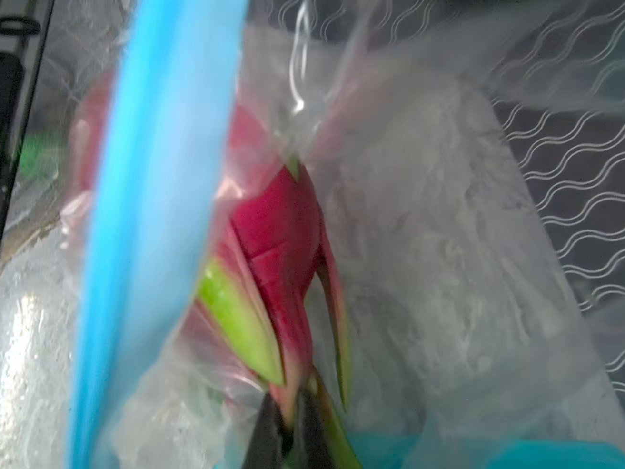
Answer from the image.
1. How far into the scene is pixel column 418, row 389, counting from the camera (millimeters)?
About 356 mm
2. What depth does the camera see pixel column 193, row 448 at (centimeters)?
About 25.1 cm
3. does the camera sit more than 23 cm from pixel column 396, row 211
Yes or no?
Yes
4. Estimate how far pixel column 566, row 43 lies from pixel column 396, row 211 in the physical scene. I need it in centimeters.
About 44.0 cm
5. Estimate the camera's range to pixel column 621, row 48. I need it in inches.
About 20.1 in
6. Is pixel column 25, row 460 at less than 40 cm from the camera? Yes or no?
Yes
